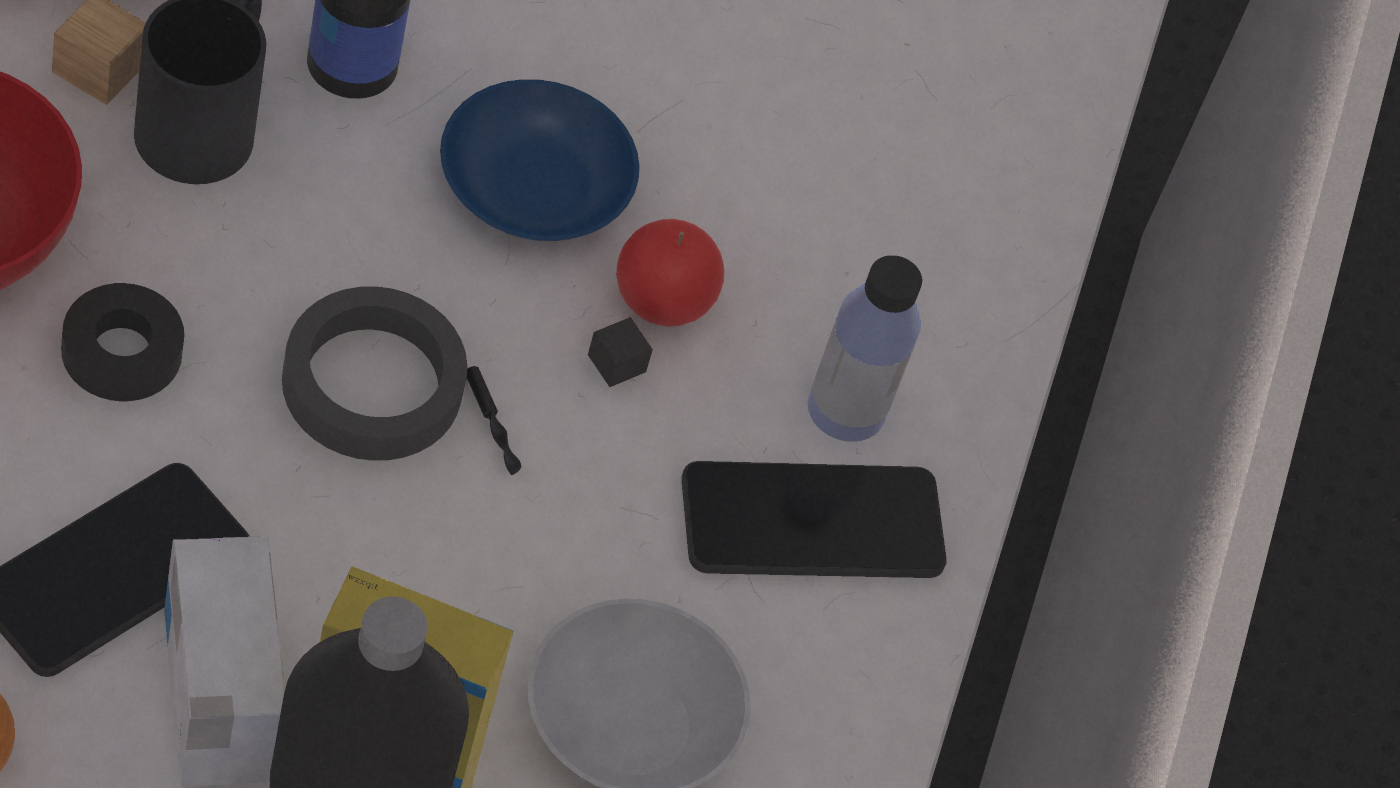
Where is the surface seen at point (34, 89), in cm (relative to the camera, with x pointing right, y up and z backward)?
(-37.8, 17.3, -219.6)

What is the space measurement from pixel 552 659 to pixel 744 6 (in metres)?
0.51

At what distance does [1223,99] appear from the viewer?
9.592 feet

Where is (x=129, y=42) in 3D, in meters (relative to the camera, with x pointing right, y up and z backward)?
(-0.334, 0.206, -2.259)

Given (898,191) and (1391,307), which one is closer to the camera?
(898,191)

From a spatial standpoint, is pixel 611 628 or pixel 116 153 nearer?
pixel 611 628

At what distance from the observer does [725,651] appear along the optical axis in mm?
2107

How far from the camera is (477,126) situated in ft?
7.56

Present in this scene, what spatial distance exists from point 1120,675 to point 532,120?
0.48 metres

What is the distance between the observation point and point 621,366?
2216 millimetres

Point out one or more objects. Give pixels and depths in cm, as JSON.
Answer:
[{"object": "phone", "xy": [812, 519], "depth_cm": 219.5}]

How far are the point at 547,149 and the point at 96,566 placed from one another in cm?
40.1

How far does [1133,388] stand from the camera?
2.82 metres

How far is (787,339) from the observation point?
7.455 feet

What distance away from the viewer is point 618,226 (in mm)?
2296

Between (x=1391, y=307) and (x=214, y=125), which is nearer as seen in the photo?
(x=214, y=125)

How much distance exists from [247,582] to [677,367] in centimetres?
33.3

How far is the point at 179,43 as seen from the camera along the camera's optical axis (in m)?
2.25
